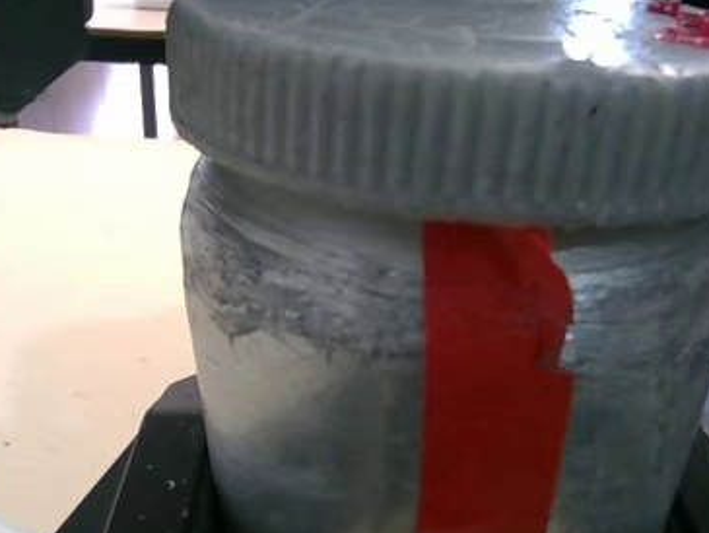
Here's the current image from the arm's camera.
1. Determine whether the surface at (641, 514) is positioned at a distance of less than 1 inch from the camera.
no
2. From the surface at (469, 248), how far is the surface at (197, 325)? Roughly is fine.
about 1 inch
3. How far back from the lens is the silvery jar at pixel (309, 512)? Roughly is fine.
about 2 inches
